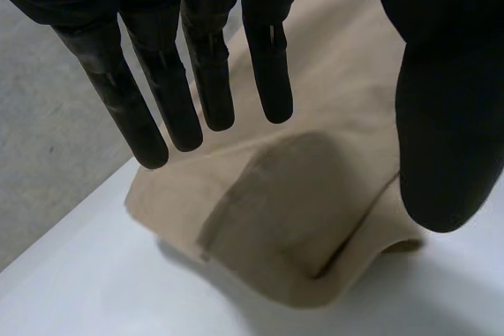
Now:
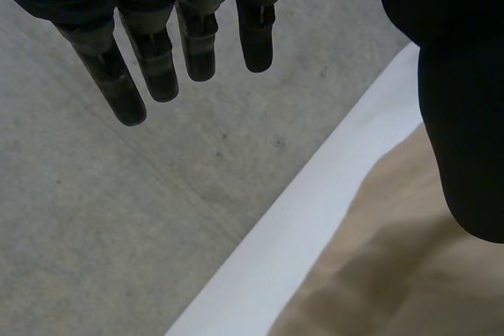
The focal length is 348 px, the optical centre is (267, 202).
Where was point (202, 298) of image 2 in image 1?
[129, 165]
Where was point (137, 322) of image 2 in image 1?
[59, 179]
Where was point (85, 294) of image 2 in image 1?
[1, 142]
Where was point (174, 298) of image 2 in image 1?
[101, 162]
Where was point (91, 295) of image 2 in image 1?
[8, 144]
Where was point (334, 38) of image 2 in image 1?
out of view
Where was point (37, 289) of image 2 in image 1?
out of view
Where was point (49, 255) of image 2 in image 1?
out of view
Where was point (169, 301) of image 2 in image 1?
[95, 164]
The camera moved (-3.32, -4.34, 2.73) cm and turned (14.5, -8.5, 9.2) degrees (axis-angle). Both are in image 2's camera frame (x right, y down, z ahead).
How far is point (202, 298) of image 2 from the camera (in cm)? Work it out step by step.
In image 1: (129, 165)
Lens distortion: small
Corrected for the turn = (129, 165) rotated by (-14.5, 8.5, -9.2) degrees = (188, 271)
Parallax in y = 271 − 298 = -27 px
Pixels from centre = 271 − 202 = 69 px
Depth = (focal length × move down − pixels from centre × move ahead) / parallax = (348 × (-4.34) − 69 × 2.73) / (-27) = (-1510.32 − 188.37) / (-27) = -1698.69 / (-27) = 62.9 cm
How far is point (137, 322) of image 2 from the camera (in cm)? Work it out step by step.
In image 1: (59, 179)
Lens distortion: small
Corrected for the turn = (59, 179) rotated by (-14.5, 8.5, -9.2) degrees = (125, 294)
Parallax in y = 294 − 322 = -28 px
Pixels from centre = 294 − 202 = 92 px
Depth = (focal length × move down − pixels from centre × move ahead) / parallax = (348 × (-4.34) − 92 × 2.73) / (-28) = (-1510.32 − 251.16) / (-28) = -1761.48 / (-28) = 62.9 cm
